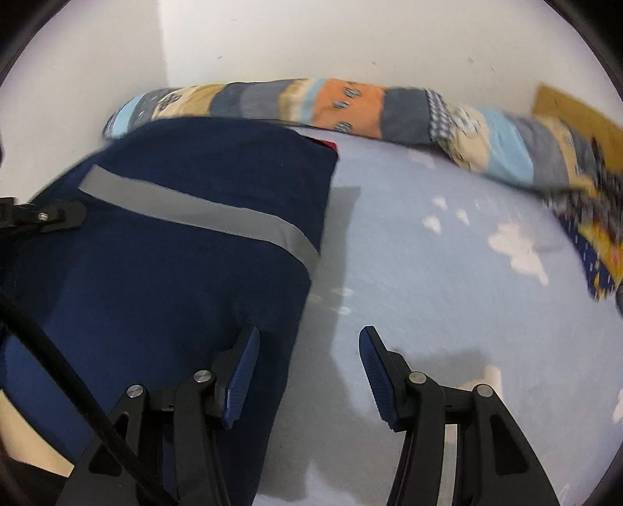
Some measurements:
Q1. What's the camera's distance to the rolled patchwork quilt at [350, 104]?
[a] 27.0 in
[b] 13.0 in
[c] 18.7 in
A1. [c]

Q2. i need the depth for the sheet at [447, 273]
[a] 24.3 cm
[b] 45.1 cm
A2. [a]

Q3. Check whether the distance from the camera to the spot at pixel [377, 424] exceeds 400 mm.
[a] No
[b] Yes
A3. [a]

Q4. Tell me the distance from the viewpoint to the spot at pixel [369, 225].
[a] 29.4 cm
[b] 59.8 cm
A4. [a]

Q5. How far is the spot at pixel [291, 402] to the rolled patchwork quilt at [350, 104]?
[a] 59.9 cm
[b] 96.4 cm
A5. [a]

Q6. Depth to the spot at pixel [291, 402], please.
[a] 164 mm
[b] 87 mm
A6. [a]

